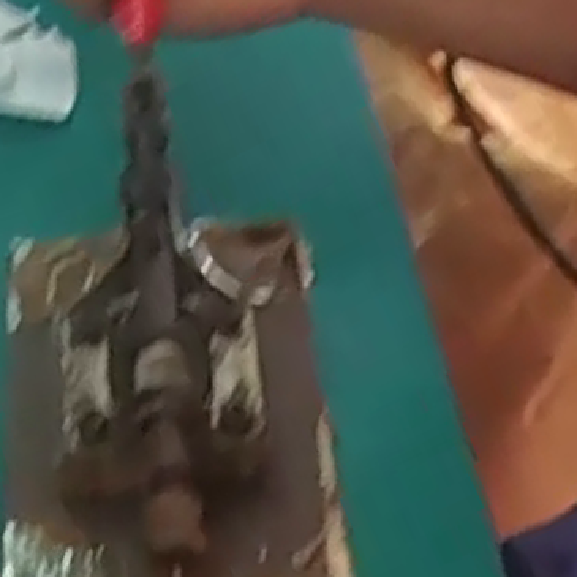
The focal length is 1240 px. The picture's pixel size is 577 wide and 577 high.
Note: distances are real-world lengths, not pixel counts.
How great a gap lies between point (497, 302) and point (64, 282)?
311mm

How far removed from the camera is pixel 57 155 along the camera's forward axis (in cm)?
44.4

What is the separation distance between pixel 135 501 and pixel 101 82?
0.171 meters

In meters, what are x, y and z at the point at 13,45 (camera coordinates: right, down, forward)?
(-0.104, -0.092, 0.470)

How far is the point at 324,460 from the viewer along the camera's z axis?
1.197 ft

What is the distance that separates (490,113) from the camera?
62.8cm

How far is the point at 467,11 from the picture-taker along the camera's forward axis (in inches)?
16.18

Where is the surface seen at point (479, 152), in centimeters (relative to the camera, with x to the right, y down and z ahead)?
(9.1, -6.5, 62.2)

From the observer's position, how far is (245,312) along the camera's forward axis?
14.50 inches

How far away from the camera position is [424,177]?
66.6 centimetres

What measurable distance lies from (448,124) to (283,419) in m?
0.301

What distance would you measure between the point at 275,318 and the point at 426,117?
264 mm

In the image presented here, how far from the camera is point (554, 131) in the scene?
0.636 meters

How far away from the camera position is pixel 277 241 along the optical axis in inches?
16.40

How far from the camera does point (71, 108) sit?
1.508 ft

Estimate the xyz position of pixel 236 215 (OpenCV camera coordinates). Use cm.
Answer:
(-1.8, -2.5, 42.8)
